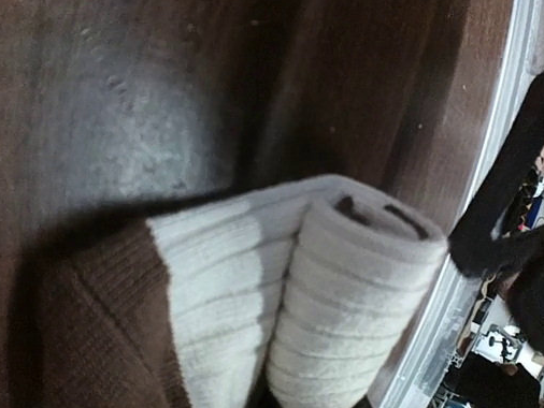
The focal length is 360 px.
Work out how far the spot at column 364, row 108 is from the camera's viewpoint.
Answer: About 8.4 cm
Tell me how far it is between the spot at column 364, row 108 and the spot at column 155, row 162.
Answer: About 5.5 cm
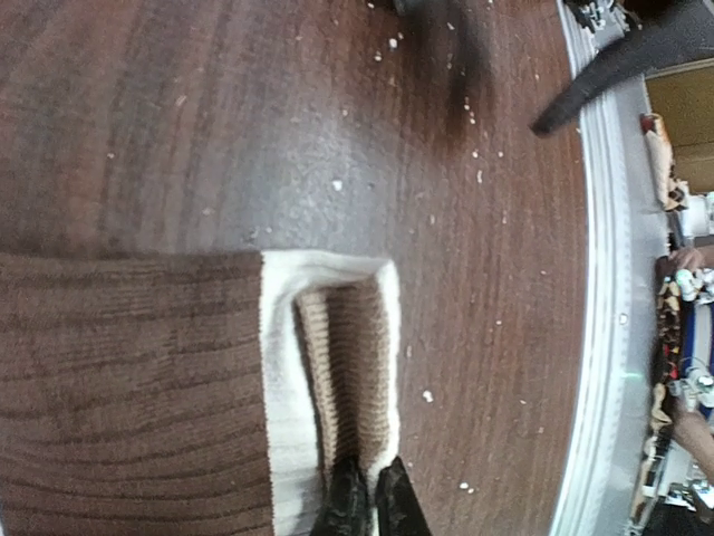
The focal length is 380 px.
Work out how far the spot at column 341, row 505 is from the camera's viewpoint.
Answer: About 6.8 cm
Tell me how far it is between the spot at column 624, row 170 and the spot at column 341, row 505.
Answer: About 39.5 cm
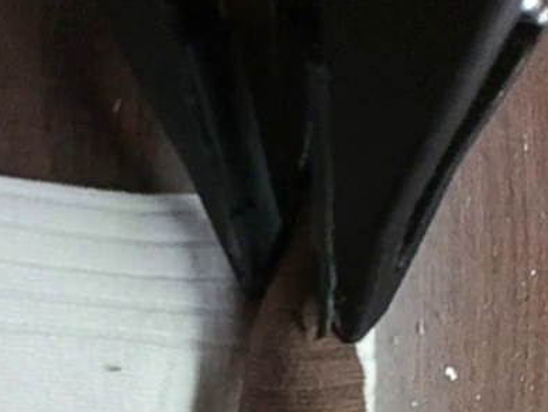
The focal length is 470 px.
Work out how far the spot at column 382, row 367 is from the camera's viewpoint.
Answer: About 11.3 cm
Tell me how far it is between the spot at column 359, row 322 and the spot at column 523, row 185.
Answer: About 10.1 cm
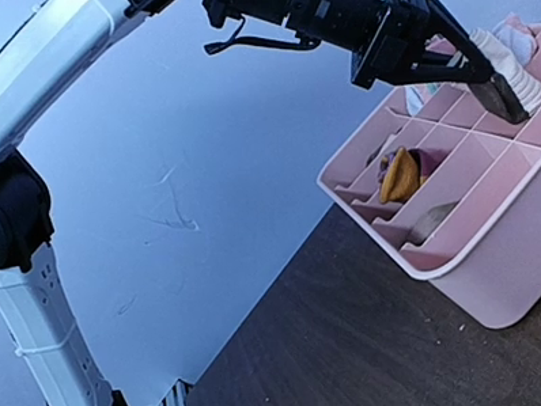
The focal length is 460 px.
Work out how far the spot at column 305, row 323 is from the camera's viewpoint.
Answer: About 50.3 cm
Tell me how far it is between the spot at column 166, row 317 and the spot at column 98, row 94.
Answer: About 35.0 cm
